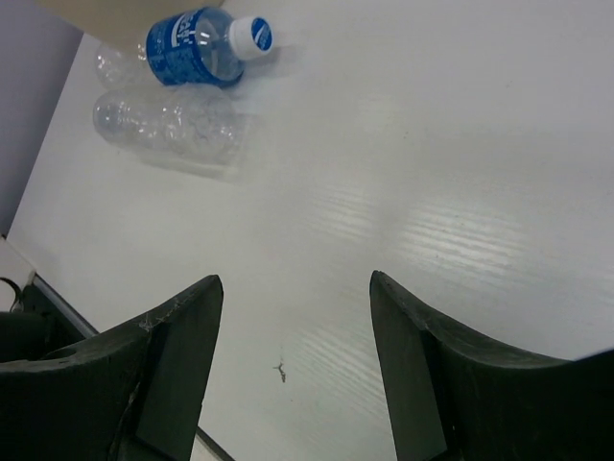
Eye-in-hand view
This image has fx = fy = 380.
Distance from camera: which is greater, pixel (537,138) or pixel (355,320)?
Answer: Pixel (355,320), it's more distant.
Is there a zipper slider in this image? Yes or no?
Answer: No.
Point to the unlabelled bottle, then give the depth in cm.
Answer: (169,124), 33.4 cm
Estimate depth: the worktop near (461,193).
Answer: About 22.0 cm.
If I'm looking through this camera, how far away is pixel (151,331)?
Answer: Somewhere near 8.9 cm.
